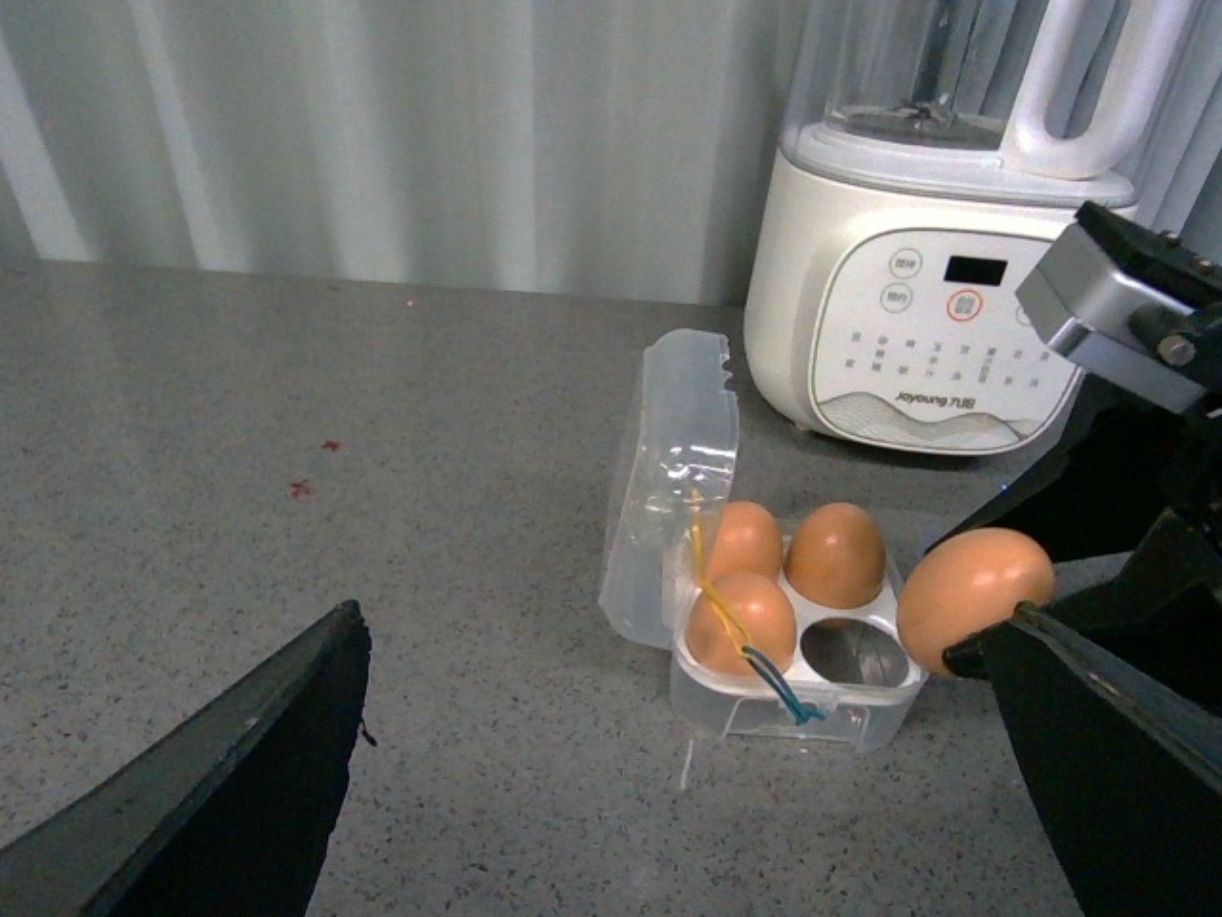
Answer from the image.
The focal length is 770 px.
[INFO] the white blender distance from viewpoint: 40.5 cm
